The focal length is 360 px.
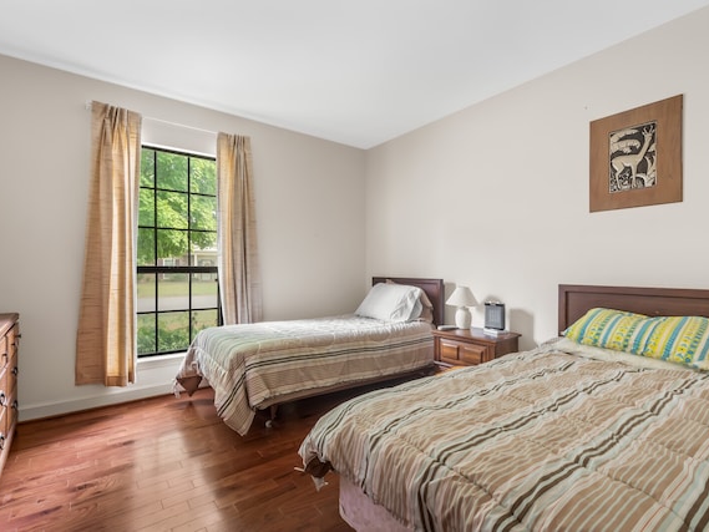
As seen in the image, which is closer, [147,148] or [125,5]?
[125,5]

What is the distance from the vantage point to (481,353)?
2.80 m

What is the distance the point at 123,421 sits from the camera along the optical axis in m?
2.72

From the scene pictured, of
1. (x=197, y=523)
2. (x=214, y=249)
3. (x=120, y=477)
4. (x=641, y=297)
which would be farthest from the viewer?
(x=214, y=249)

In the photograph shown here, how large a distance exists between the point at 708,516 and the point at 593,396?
30.2 inches

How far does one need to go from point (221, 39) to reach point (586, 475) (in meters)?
2.95

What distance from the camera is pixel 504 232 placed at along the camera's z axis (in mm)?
3211

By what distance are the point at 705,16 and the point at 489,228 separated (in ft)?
5.95

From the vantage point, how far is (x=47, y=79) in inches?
108

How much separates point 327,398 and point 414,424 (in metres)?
2.13

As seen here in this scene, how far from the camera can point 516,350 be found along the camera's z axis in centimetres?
302

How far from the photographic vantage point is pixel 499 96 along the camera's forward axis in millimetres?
3263

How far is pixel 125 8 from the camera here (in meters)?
2.13

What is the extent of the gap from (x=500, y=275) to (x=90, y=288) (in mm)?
3443

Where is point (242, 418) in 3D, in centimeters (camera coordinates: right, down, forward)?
(-74, 100, 235)

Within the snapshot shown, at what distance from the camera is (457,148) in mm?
3603

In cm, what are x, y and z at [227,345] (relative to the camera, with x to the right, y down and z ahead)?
(-93, 58, 260)

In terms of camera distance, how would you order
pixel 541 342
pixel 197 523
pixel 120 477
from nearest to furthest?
pixel 197 523 < pixel 120 477 < pixel 541 342

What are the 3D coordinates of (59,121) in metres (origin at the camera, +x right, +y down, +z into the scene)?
(-2.34, -1.15, 2.80)

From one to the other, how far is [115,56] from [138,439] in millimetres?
2776

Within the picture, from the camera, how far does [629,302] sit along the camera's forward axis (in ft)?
8.00

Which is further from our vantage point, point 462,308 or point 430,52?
point 462,308

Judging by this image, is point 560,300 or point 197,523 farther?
point 560,300
